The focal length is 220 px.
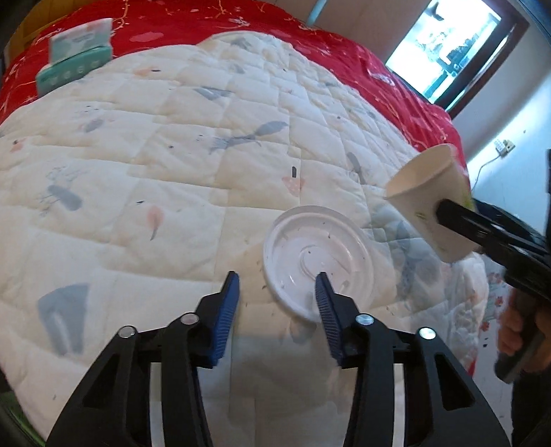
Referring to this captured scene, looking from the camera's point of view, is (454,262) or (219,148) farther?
(219,148)

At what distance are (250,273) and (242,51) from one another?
0.441 metres

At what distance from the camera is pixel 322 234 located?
7.17 inches

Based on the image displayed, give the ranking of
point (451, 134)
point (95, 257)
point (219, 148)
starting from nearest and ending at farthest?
point (95, 257), point (219, 148), point (451, 134)

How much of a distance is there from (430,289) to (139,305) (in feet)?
0.821

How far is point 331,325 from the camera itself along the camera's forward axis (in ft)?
0.273

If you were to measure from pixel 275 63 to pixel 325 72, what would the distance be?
0.148 metres

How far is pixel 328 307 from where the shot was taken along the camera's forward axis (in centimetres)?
9.2

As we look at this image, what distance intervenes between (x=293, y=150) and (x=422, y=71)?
235.4cm

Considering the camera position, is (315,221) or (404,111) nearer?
(315,221)

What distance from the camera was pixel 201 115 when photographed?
0.208 metres

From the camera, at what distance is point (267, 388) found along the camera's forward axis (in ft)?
0.341

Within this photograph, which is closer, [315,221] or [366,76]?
[315,221]

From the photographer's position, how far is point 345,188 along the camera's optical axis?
22.2cm

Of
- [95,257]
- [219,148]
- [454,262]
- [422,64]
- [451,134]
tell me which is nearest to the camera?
[95,257]

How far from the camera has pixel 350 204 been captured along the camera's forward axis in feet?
0.695

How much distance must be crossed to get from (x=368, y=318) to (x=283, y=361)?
7.2cm

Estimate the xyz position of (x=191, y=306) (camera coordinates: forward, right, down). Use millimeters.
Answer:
(119, -51, 50)

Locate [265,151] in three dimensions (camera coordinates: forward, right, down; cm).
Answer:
(20.9, -1.0, -7.2)

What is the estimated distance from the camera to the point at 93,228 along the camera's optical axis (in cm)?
11.0

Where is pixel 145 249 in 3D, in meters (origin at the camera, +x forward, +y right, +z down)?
(0.124, -0.084, 0.017)

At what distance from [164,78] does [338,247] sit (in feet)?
0.990

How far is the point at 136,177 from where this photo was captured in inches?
5.80
